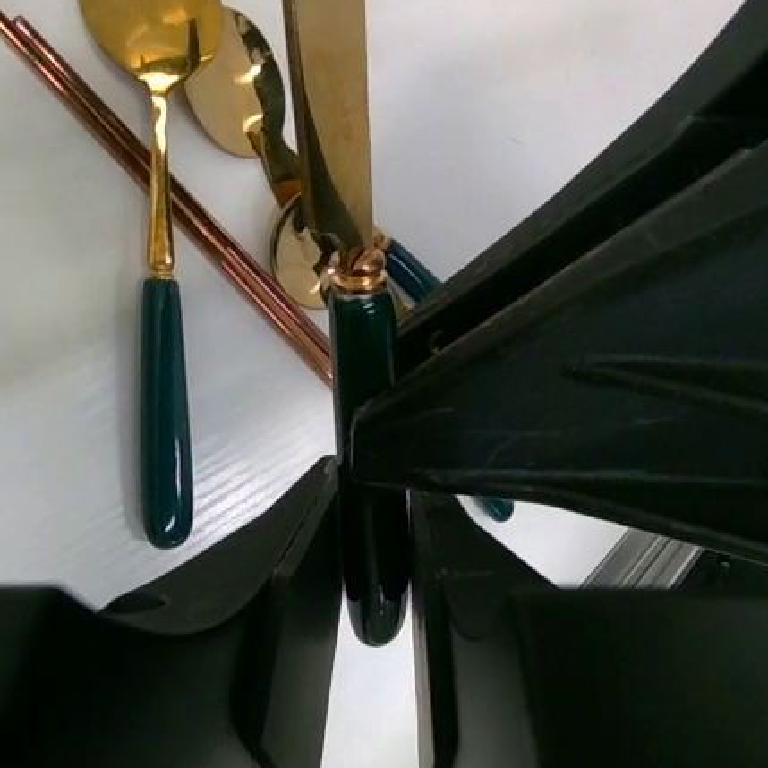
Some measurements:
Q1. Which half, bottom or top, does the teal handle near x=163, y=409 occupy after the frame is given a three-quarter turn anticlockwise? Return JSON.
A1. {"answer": "top"}

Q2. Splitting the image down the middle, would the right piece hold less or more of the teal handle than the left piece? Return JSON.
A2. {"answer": "less"}

